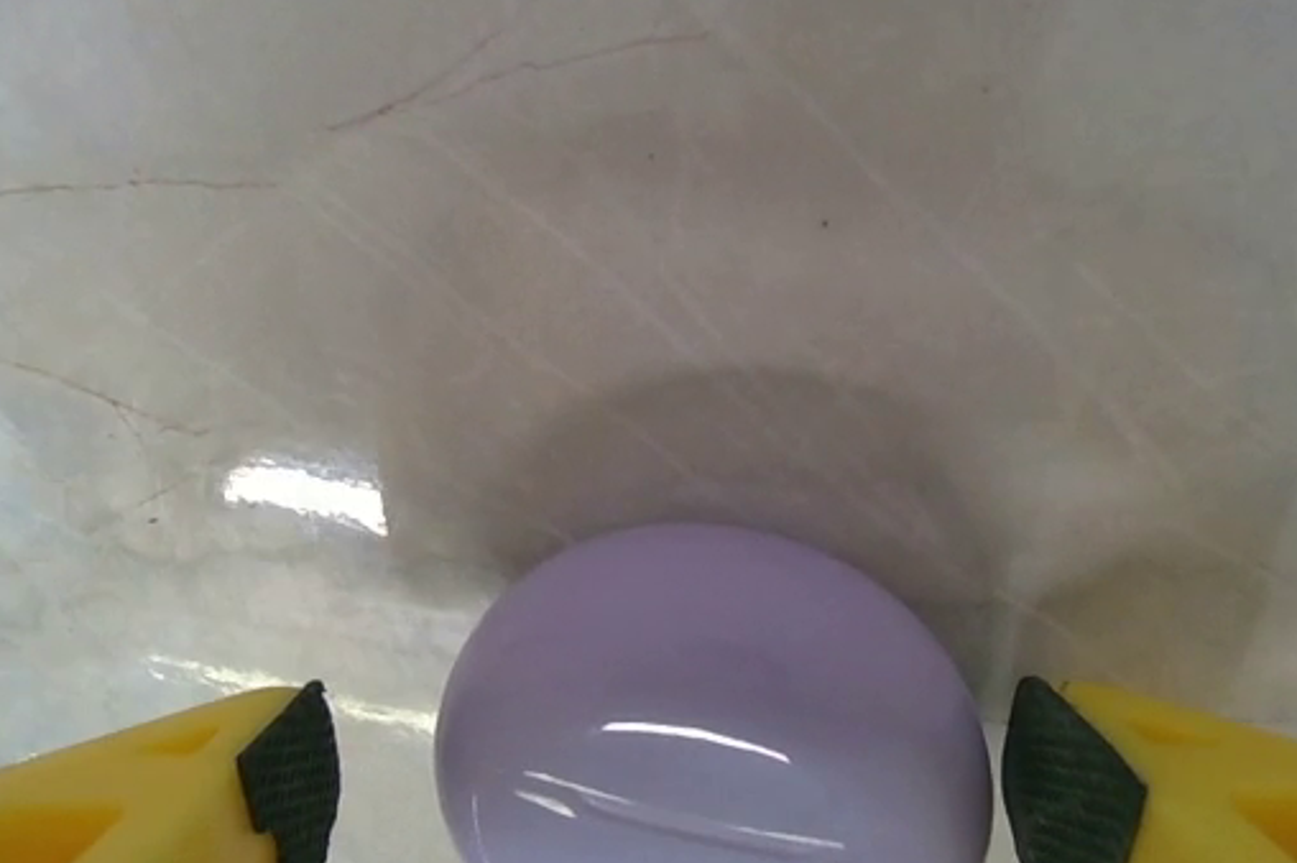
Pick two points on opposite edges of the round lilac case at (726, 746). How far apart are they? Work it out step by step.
Real span: about 4.7 cm
Endpoints: (437, 746), (984, 746)
Apparent span = 984 - 437 = 547 px
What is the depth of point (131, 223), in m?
0.09
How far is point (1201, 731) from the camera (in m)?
0.08
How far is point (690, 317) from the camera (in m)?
0.09
